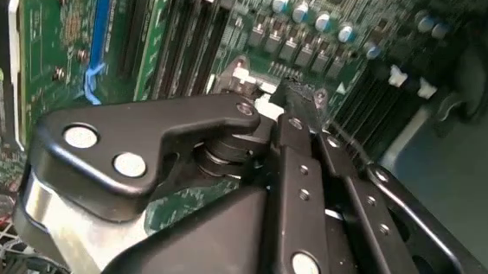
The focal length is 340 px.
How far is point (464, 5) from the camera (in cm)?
18.8
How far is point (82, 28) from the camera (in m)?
0.18
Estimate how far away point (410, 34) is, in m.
0.20
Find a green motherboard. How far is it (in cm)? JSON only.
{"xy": [144, 7], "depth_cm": 19.3}
